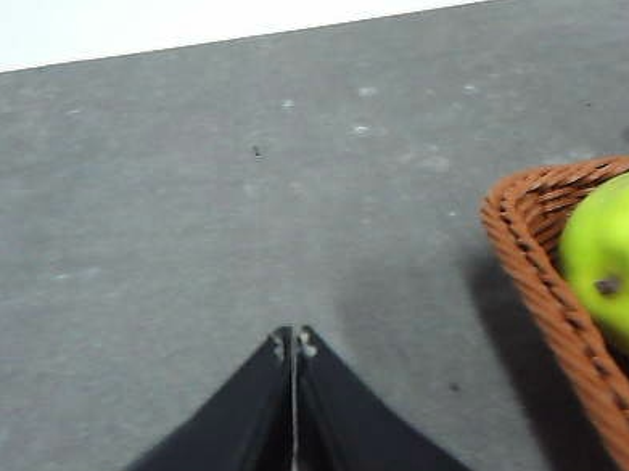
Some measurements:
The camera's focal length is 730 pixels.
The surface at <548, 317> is 6.3 cm above the table.
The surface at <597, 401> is 6.2 cm above the table.
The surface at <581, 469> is 0.0 cm above the table.
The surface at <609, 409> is 6.3 cm above the table.
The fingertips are 13.2 cm off the table.
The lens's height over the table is 22.1 cm.
